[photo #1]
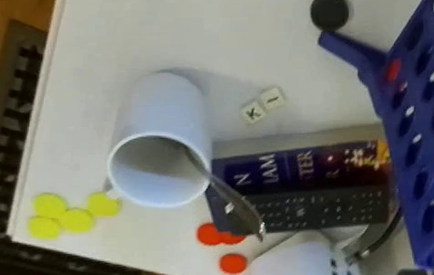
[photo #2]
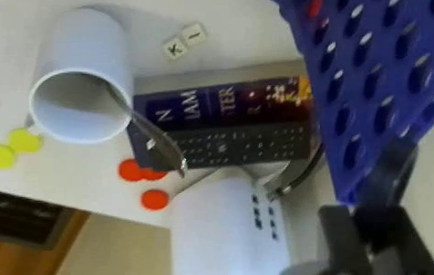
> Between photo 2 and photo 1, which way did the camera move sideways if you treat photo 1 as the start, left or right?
right
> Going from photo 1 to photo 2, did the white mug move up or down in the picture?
up
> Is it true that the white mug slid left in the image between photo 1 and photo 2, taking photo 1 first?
yes
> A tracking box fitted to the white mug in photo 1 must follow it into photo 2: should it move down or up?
up
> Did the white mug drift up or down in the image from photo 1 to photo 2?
up
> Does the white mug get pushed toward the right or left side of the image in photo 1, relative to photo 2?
right
